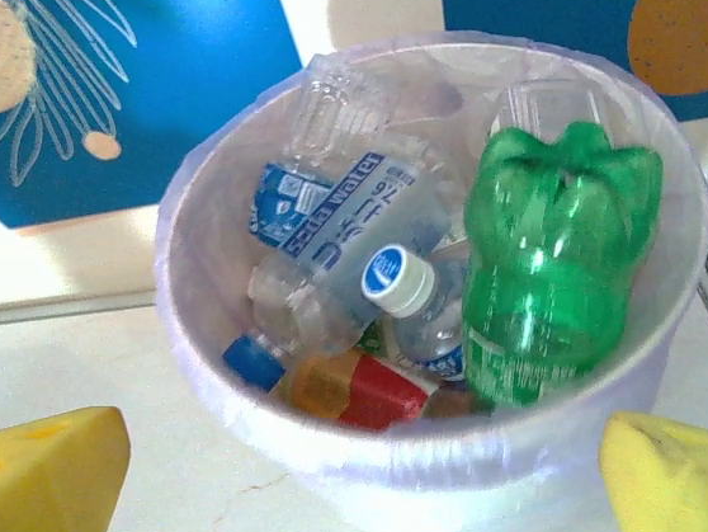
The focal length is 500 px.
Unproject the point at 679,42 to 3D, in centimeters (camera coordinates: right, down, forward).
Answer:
(27.0, -18.5, 40.3)

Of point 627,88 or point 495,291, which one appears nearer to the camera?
point 495,291

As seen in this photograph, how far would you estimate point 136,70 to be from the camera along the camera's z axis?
435 mm

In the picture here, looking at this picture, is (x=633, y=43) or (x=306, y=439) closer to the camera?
(x=306, y=439)

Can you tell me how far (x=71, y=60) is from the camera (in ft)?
1.406

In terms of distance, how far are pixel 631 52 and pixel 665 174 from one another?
24.7 cm

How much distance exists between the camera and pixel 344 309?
0.256m

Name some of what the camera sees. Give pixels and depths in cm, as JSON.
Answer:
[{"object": "bin", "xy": [209, 371], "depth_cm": 20.6}, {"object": "blue-and-white cap", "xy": [396, 276], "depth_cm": 23.6}, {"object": "green bottle", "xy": [558, 268], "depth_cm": 15.9}, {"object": "blue label", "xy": [348, 229], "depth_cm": 25.6}]

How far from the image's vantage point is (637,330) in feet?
0.583

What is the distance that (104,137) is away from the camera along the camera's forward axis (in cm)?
49.3

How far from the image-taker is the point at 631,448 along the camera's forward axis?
0.085m

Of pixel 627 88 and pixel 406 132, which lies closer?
pixel 627 88

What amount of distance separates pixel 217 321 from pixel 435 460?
0.154 meters

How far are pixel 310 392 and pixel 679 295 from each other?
190mm

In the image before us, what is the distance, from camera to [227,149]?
30.6 centimetres

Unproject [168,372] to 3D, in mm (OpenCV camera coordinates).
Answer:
(-214, 123, 577)

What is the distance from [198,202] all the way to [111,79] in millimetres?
240

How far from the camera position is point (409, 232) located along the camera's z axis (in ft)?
0.866
